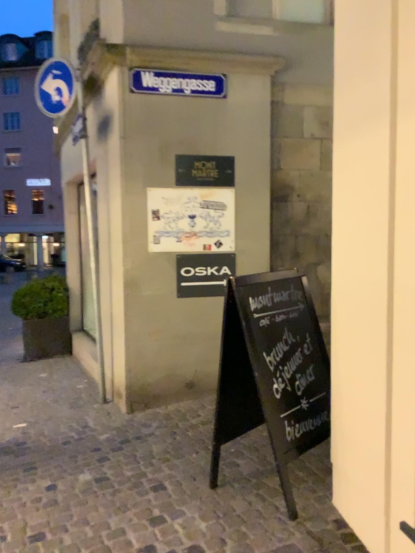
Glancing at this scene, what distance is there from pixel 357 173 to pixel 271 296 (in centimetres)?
86

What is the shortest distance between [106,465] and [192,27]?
3.68 m

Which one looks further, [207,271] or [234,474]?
[207,271]

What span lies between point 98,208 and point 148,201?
598 mm

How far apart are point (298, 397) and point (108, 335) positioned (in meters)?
2.38

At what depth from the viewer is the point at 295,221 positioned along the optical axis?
450 centimetres

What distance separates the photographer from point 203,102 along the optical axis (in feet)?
13.5

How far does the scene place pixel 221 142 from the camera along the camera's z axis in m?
4.18

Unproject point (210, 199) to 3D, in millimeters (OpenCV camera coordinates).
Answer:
(24, -701, 4198)

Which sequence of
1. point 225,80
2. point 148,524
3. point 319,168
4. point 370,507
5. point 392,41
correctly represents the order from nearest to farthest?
point 392,41
point 370,507
point 148,524
point 225,80
point 319,168

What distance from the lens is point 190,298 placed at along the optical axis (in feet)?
13.9

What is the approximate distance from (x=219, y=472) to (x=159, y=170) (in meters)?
2.52

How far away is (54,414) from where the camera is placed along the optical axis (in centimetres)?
420

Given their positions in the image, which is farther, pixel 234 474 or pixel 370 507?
pixel 234 474

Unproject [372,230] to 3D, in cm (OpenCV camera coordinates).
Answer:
(69, -19, 192)

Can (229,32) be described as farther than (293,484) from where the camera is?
Yes

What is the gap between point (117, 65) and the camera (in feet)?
13.2

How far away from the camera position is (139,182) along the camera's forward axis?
13.3ft

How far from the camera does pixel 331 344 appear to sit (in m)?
2.38

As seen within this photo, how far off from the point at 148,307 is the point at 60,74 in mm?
2371

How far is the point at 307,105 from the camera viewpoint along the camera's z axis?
4432 mm

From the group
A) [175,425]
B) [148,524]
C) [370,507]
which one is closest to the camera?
[370,507]

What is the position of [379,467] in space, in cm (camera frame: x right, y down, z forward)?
(72, 80, 196)
